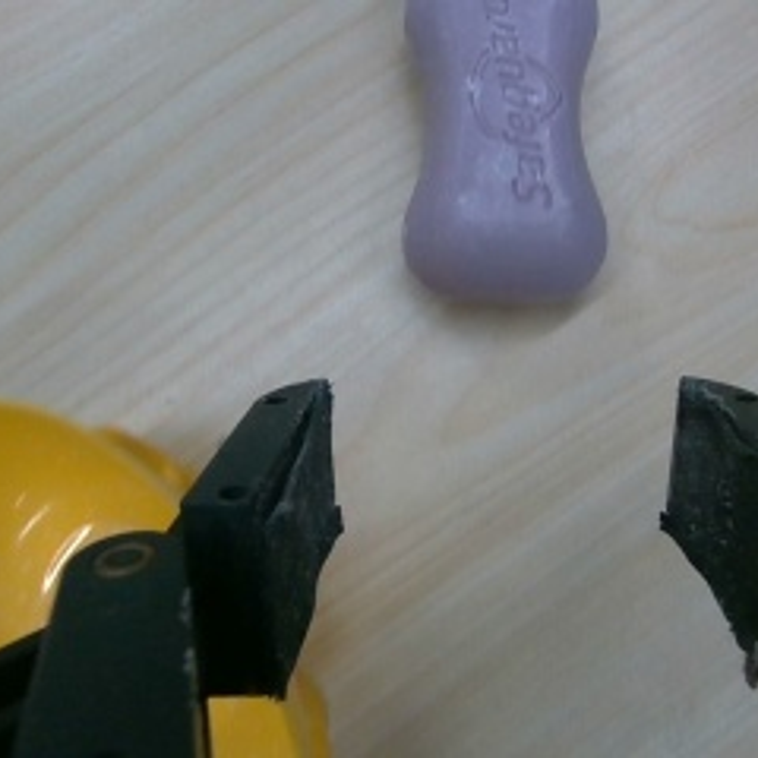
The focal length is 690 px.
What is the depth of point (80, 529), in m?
0.151
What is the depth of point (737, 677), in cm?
18.4
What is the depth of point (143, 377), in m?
0.185
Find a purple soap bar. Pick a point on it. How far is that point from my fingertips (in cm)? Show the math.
Where the fingertips would meet: pixel (507, 425), depth ~ 11.4 cm
Purple soap bar: pixel (506, 222), depth ~ 16.2 cm
Ahead = object depth - fingertip depth = 16.2 - 11.4 = 4.8 cm
Right of the fingertips ~ 0.4 cm
Down from the fingertips ~ -4.5 cm
Distance = sqrt(ahead**2 + right**2 + down**2) = sqrt(4.8**2 + 0.4**2 + (-4.5)**2) = 6.6 cm
